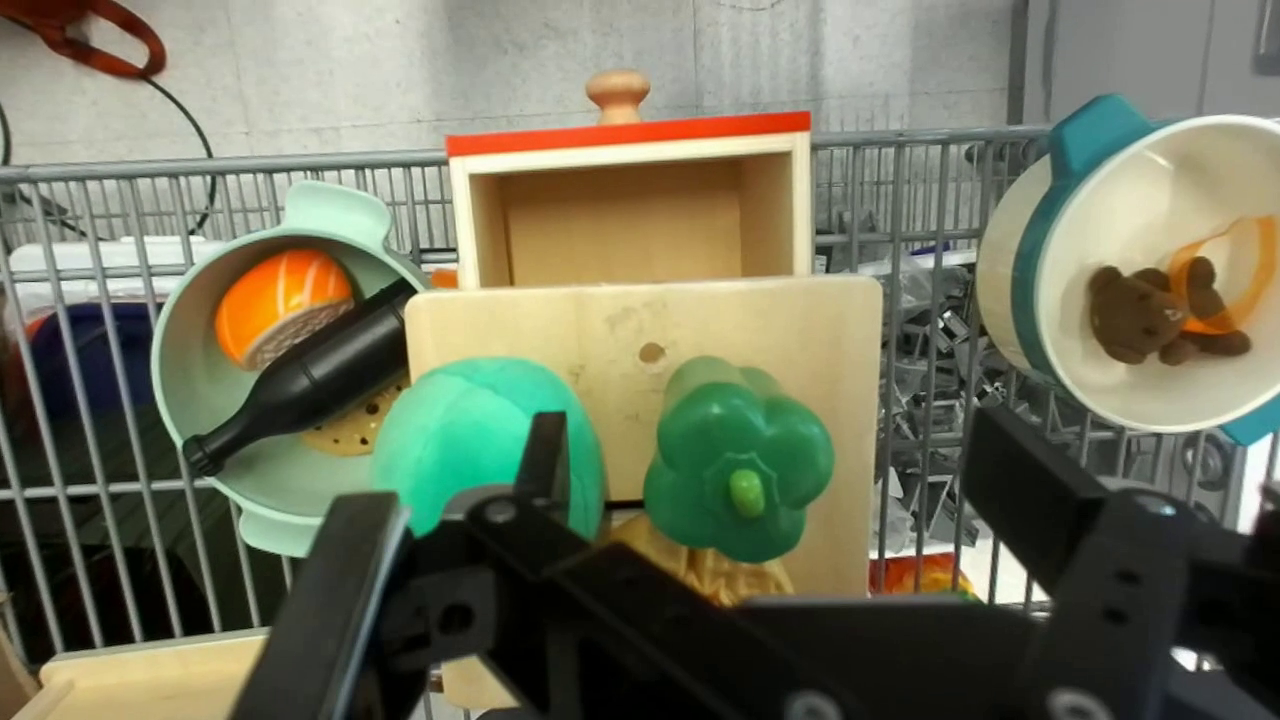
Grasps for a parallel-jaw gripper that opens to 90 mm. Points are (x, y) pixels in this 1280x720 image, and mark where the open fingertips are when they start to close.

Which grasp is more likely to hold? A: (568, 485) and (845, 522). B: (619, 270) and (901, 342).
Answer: A

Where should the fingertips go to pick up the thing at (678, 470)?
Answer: [[610, 427], [837, 472]]

